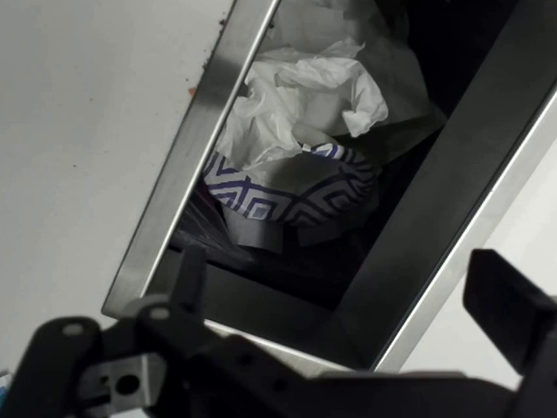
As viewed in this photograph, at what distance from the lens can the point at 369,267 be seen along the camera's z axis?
36.9 centimetres

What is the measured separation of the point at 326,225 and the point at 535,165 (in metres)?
0.237

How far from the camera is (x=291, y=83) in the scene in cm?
39.7

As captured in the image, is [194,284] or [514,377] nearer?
[194,284]

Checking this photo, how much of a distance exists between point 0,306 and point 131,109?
13.0cm

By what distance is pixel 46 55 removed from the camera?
8.42 inches

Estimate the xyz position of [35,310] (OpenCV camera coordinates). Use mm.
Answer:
(-134, 56, 256)

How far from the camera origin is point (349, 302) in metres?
0.369

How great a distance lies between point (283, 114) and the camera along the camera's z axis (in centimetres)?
38.7

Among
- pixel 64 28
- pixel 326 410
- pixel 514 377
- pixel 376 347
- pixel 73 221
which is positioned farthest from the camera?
pixel 514 377

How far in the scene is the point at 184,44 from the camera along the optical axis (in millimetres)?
224

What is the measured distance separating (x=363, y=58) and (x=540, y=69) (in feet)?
0.564

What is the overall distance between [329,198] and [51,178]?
11.79 inches

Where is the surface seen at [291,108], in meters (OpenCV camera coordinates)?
(0.010, -0.082, 0.397)

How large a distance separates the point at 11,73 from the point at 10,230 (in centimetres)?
7.9

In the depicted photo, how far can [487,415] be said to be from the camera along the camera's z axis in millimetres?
88

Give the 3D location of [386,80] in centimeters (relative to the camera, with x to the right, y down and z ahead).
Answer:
(10.0, -12.0, 46.0)

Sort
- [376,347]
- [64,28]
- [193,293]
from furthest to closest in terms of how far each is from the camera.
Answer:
[376,347]
[64,28]
[193,293]

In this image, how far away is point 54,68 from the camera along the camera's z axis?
21.6cm

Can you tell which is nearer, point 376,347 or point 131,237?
point 131,237

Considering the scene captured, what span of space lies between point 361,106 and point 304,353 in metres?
0.223

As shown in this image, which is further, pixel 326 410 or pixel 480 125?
pixel 480 125

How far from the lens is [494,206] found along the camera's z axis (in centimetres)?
30.2
